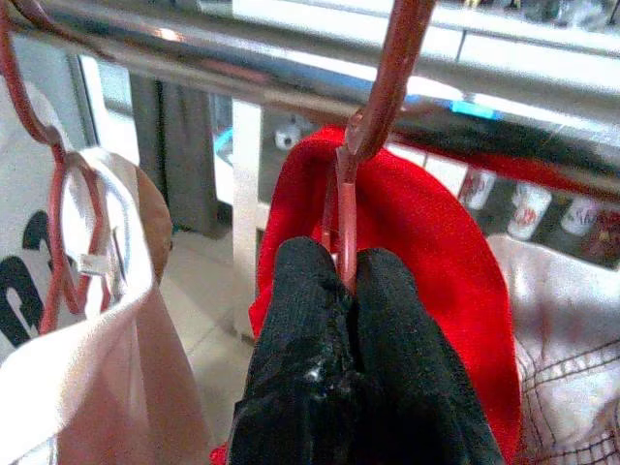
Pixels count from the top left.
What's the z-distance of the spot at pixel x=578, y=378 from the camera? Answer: 6.6in.
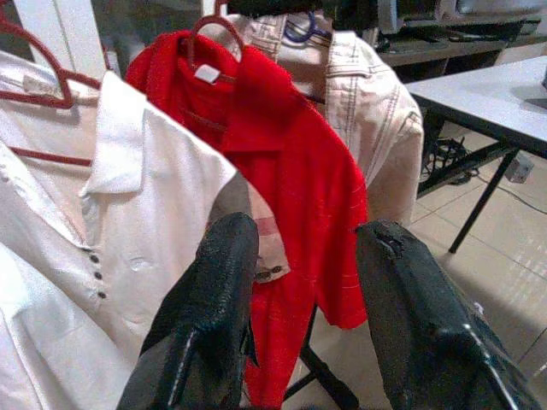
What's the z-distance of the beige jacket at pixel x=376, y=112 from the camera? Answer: 16.6in.
